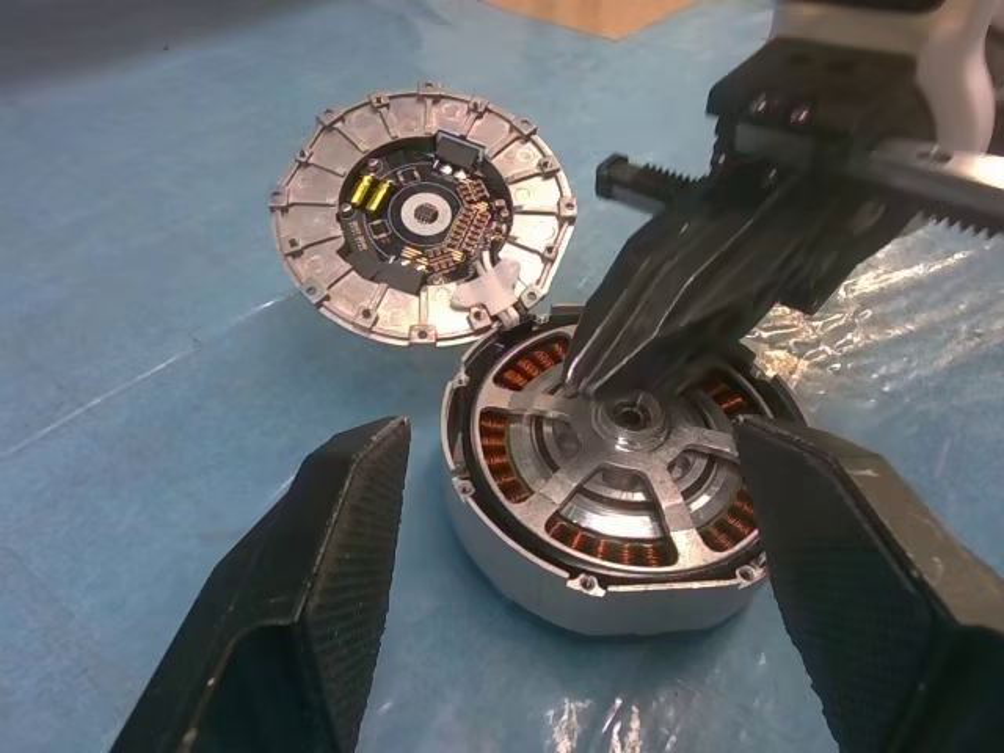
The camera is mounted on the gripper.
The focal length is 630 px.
1. I'd like to know the width of the spoked silvery metal rotor at x=424, y=207. Round it. Don't use digits.
eight centimetres
2. Can you tell how far the spoked silvery metal rotor at x=424, y=207 is from the camera? Round it. Don't use digits.
nineteen centimetres
